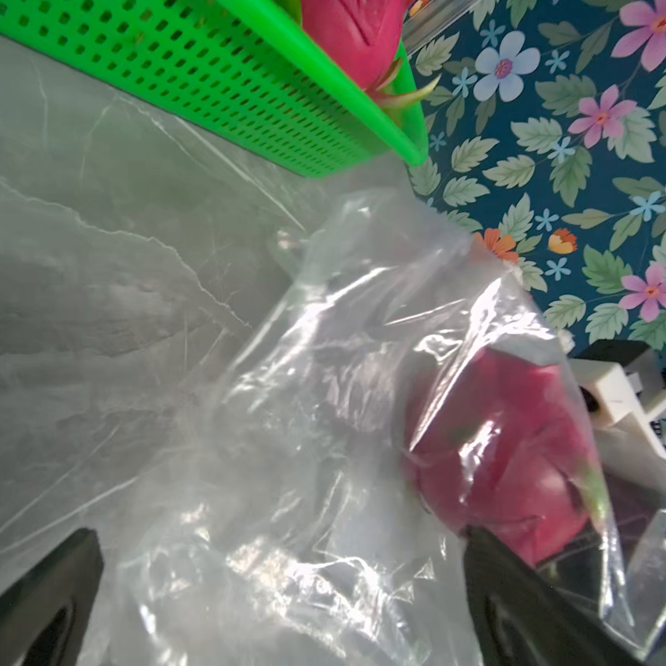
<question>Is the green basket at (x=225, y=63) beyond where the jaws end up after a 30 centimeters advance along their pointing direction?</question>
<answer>no</answer>
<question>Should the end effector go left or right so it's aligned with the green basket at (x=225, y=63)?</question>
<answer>Pretty sure it's left.</answer>
